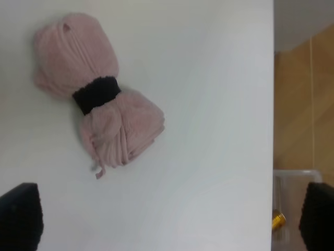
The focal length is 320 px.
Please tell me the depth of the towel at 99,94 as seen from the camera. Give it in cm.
36.4 cm

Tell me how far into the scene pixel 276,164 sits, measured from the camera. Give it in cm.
128.4 cm

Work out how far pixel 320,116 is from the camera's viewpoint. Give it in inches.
52.4 in

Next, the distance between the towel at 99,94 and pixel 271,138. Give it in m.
0.253 m

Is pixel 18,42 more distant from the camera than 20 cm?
Yes

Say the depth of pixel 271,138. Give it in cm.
46.1 cm

